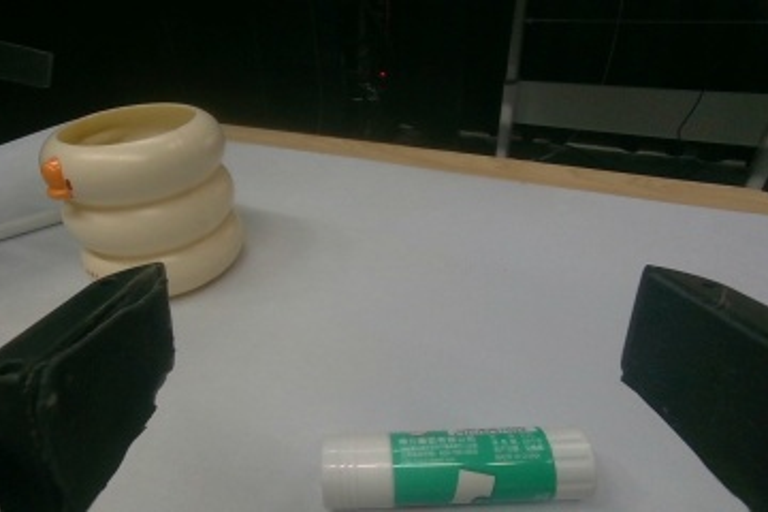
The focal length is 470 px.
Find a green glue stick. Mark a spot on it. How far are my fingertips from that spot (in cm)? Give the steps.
Where the fingertips would meet: pixel (385, 282), depth ≈ 11.2 cm
Green glue stick: pixel (470, 466), depth ≈ 16.2 cm
Forward = object depth - fingertip depth = 16.2 - 11.2 = 5.0 cm
Right of the fingertips ≈ 3.4 cm
Down from the fingertips ≈ 6.7 cm
Total distance = √(forward² + right² + down²) = √(5.0² + 3.4² + 6.7²) = 9.0 cm
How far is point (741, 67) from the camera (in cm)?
136.4
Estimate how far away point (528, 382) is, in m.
0.22
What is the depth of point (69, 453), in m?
0.06
